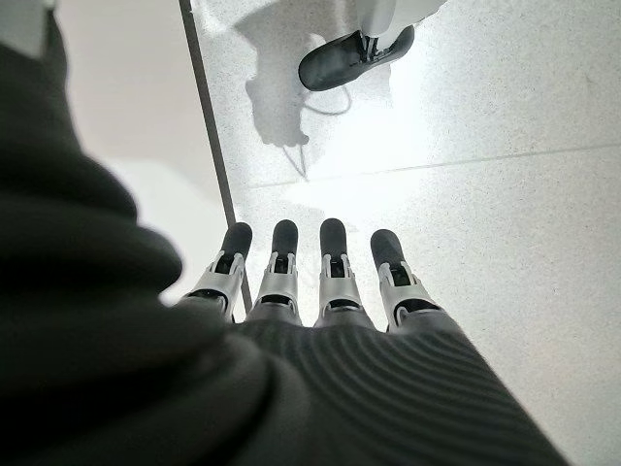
the speckled floor located at (485,147) distance from point (303,109) (m)	0.311
distance between point (267,194) and point (244,135) (m)	0.115
estimated 3D distance, point (602,148) to point (565,143) (m)	0.061
nearer item, point (427,356) vs point (552,201)	point (427,356)
estimated depth of the speckled floor located at (485,147) (m)	0.519
distance from point (552,201) to point (427,356) (m)	0.633
